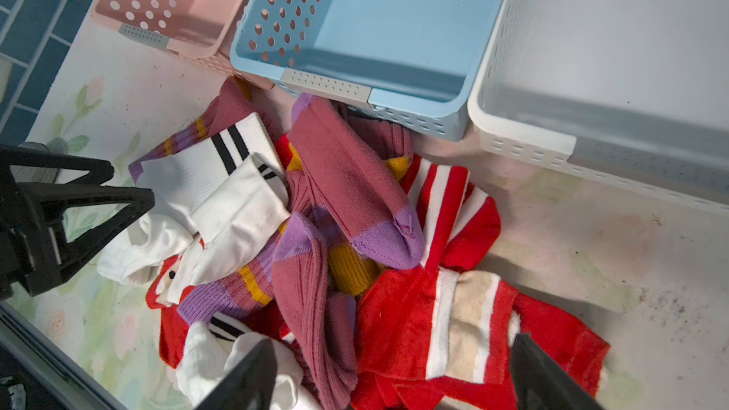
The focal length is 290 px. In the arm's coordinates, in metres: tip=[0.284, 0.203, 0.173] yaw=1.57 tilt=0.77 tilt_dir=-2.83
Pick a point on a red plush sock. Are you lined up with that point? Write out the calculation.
Red plush sock: pixel (398, 318)
Going straight down, the gripper lands at: (438, 301)
Gap right in the picture ≈ -0.031 m
Gap up in the picture ≈ -0.012 m
Picture right, in the arm's axes = (cos(yaw), sin(yaw)) = (cos(1.57), sin(1.57)) = (0.001, 1.000)
Picture up, in the arm's axes = (-sin(yaw), cos(yaw)) = (-1.000, 0.001)
Move = gap right × picture right + gap up × picture up = -0.031 × (0.001, 1.000) + (-0.012) × (-1.000, 0.001) = (0.012, -0.031) m
Goal = tip + move = (0.284, 0.203) + (0.012, -0.031) = (0.296, 0.172) m
Distance to move = √(0.012² + (-0.031)²) = 0.033 m
Lined up (within 0.02 m)? 0.033 ≥ 0.02, so no
